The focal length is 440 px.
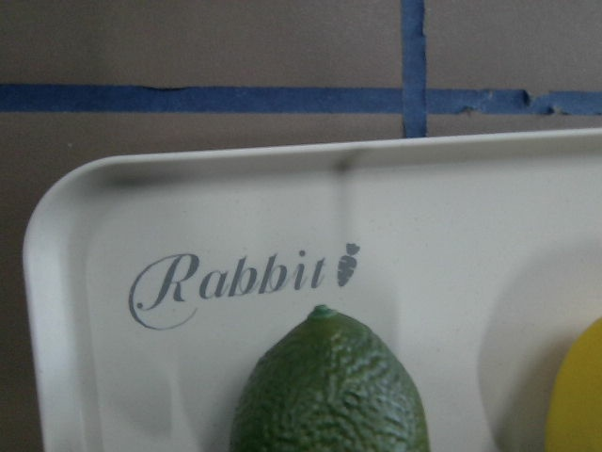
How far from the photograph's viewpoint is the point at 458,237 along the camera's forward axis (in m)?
0.176

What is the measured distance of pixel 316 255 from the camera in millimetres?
169

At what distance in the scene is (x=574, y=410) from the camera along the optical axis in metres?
0.153

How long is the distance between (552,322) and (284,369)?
122 mm

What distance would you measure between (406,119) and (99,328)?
5.54 inches

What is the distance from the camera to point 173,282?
0.163m

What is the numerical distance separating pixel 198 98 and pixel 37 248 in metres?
0.077

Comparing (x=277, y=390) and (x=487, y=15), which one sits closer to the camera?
(x=277, y=390)

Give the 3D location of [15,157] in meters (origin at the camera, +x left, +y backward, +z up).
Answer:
(0.102, -0.155, 0.025)

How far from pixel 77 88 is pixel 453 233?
0.499ft

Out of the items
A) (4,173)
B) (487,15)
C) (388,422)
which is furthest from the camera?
(487,15)

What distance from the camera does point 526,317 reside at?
18.0 centimetres

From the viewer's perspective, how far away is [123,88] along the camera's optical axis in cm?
16.0

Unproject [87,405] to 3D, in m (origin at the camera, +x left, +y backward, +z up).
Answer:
(0.078, -0.159, -0.064)

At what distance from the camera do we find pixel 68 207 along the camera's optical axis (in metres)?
0.151

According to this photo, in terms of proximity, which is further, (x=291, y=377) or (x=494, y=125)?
(x=494, y=125)

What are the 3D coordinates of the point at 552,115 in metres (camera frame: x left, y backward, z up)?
(-0.104, -0.181, 0.047)

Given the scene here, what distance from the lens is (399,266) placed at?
0.173 metres

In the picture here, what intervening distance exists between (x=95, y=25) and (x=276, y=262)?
0.108 meters

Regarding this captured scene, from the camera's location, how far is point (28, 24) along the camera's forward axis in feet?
0.506

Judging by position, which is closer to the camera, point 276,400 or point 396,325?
point 276,400

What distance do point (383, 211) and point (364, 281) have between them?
0.093 feet

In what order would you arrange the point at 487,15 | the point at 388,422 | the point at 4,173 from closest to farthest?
the point at 388,422, the point at 4,173, the point at 487,15
